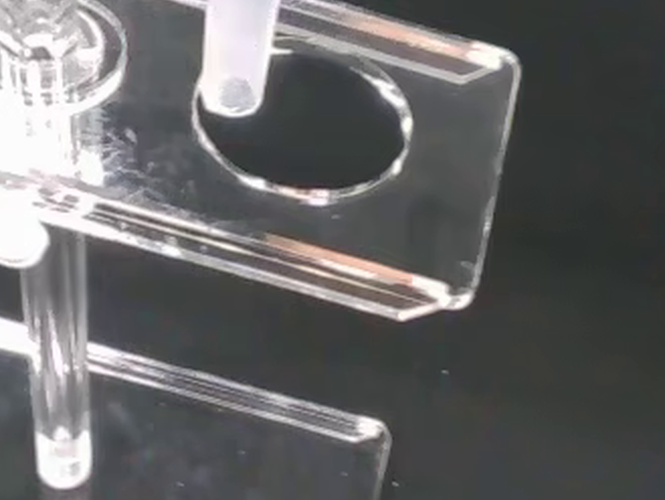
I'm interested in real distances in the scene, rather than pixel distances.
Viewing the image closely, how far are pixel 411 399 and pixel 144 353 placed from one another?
0.096m

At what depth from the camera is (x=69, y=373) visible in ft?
1.155

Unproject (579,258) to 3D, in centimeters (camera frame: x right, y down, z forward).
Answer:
(10.0, 0.3, 49.8)

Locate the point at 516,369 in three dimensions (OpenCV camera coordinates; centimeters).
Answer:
(6.9, 4.5, 45.8)

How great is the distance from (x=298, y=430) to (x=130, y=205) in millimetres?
201

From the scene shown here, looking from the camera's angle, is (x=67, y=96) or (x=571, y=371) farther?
(x=571, y=371)

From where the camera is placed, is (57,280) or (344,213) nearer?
(344,213)

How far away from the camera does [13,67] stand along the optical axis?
25.8cm

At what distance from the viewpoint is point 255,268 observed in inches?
9.47

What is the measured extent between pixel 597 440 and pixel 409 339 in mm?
78

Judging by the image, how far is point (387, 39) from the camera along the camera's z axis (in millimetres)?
283

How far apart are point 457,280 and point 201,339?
22.2 cm

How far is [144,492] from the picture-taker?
40.4cm

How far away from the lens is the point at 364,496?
415 mm

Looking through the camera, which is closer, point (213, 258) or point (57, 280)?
point (213, 258)

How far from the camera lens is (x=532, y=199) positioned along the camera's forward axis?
51.4cm

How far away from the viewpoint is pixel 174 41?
27.0 cm
